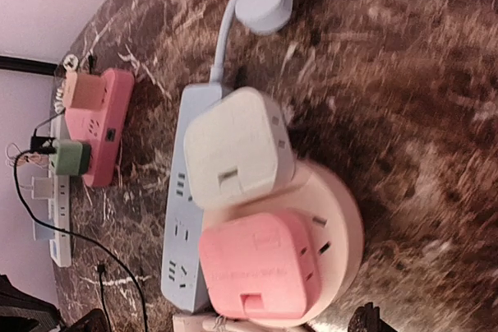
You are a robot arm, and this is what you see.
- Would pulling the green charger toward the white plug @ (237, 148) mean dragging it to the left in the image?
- no
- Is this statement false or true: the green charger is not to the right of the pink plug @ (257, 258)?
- true
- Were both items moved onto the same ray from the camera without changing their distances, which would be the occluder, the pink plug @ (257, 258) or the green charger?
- the pink plug
